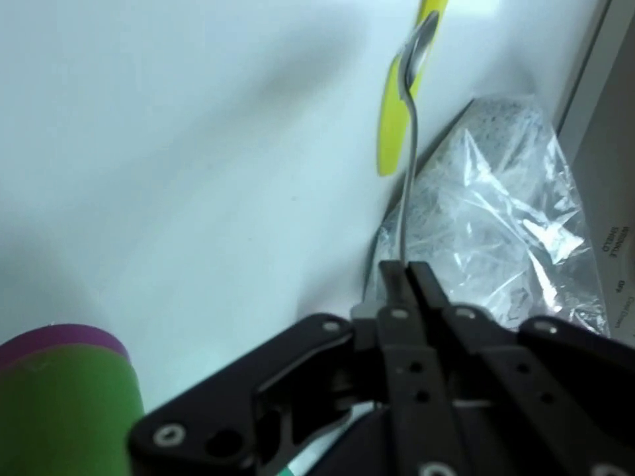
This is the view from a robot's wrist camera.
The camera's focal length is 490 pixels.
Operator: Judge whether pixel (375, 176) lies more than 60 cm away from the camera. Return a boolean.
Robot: False
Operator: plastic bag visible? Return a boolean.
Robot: True
